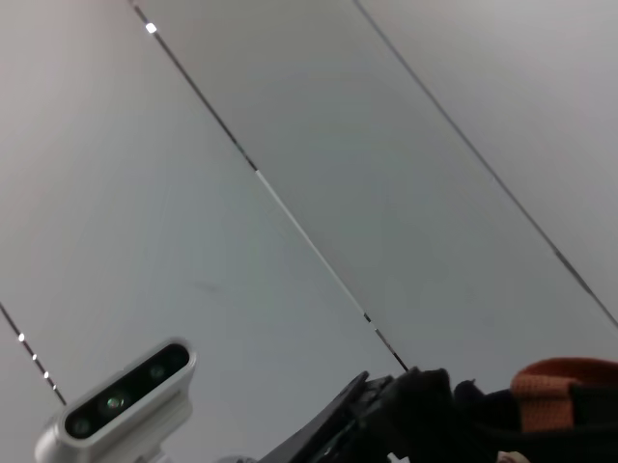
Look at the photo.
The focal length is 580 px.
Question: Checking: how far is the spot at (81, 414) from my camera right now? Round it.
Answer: ~0.28 m

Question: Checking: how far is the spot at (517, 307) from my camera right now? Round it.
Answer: ~0.63 m

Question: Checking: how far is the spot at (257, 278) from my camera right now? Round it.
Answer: ~0.88 m

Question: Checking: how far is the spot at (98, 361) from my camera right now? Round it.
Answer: ~0.79 m

